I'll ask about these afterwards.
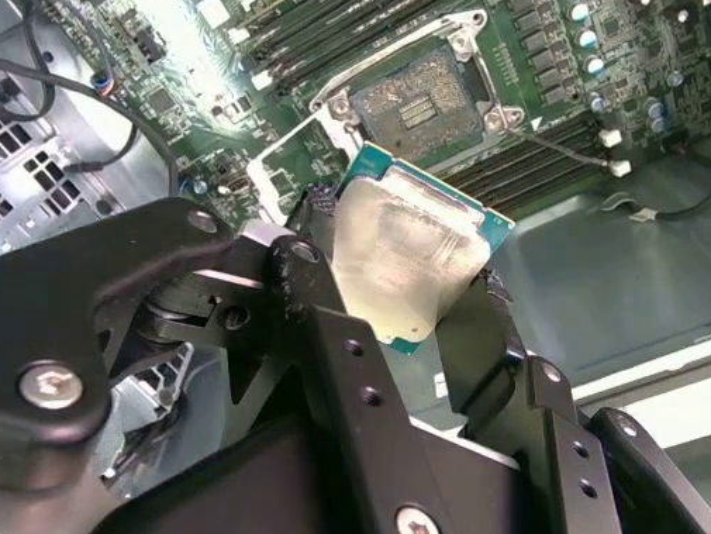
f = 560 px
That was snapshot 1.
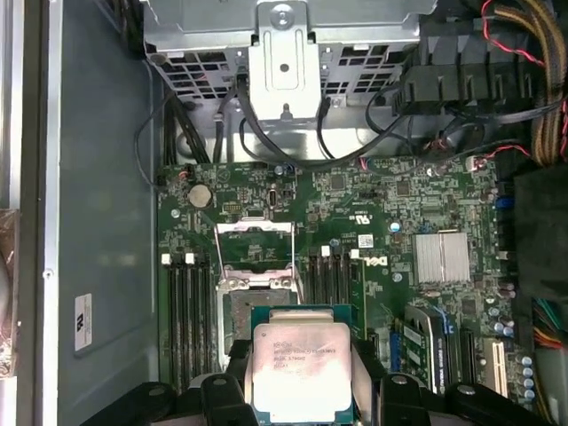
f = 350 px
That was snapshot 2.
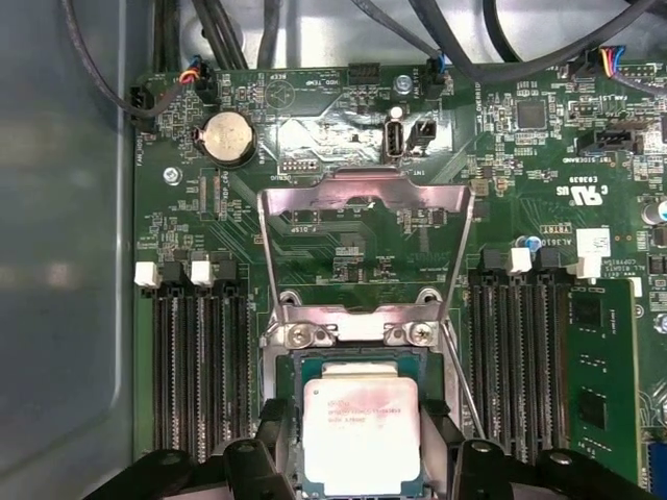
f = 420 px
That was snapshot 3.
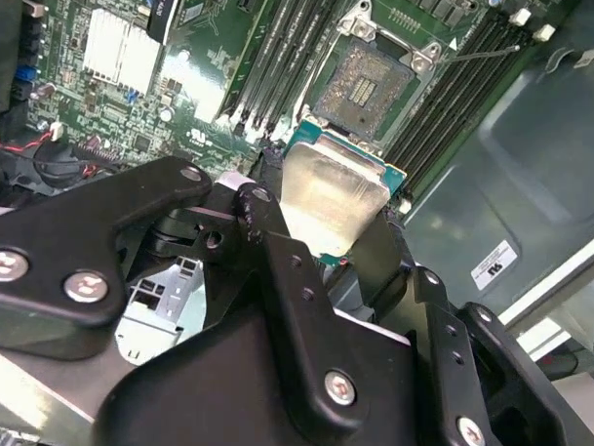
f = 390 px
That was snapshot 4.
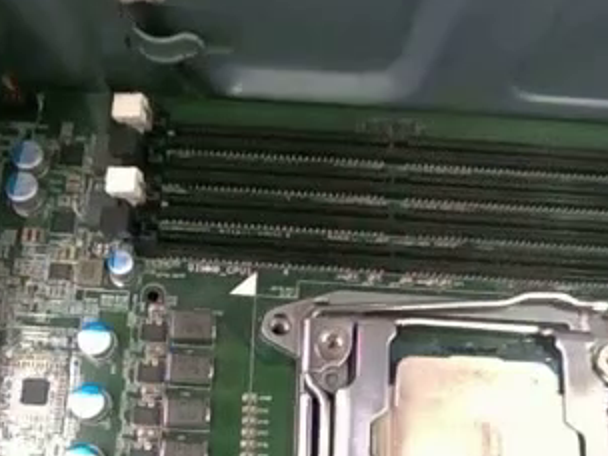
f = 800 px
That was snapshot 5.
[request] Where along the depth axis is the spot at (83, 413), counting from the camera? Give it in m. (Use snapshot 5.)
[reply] 0.178
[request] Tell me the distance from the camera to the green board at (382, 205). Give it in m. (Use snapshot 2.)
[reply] 0.313
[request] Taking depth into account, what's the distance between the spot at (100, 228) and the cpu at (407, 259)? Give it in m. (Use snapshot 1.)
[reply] 0.079
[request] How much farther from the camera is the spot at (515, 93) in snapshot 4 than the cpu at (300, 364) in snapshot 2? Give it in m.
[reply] 0.118
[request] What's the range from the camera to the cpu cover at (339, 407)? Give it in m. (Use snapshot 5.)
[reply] 0.188
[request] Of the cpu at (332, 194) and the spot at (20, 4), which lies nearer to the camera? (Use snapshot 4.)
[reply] cpu at (332, 194)
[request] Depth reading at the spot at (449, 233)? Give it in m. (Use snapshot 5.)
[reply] 0.209
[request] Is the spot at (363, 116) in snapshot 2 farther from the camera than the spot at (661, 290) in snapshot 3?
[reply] Yes
